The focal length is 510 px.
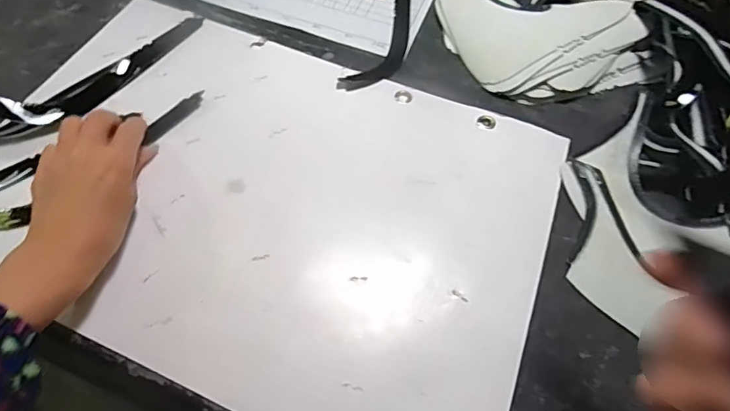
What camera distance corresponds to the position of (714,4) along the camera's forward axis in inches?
19.29

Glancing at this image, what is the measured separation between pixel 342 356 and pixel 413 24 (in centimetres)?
36.0

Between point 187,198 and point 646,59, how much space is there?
0.47 m

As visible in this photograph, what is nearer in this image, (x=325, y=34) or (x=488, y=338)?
(x=488, y=338)

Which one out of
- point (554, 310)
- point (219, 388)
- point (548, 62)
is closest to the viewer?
point (219, 388)

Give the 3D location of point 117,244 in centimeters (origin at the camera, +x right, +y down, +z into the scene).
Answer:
(-18.0, 2.8, 35.9)

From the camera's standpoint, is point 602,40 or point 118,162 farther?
point 602,40

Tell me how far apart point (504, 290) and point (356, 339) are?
11.6cm

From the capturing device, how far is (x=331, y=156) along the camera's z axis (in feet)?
1.45

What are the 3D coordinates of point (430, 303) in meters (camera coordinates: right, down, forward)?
(0.046, 0.070, 0.376)

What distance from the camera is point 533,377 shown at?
35.5 cm

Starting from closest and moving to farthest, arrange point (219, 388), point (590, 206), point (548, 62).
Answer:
point (219, 388) < point (590, 206) < point (548, 62)

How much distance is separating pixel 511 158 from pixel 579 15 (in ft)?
0.62

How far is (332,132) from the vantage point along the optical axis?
1.499 ft

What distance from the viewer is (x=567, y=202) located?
1.409 ft

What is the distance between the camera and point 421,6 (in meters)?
0.56

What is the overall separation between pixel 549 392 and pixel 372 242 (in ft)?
0.51

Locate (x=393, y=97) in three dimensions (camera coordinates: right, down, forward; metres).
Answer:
(0.026, -0.104, 0.484)

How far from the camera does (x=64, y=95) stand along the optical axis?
435 mm

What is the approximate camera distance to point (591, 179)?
431mm

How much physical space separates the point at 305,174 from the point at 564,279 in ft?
0.71

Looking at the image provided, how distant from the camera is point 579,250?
1.326ft

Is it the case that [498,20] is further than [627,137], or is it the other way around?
[498,20]
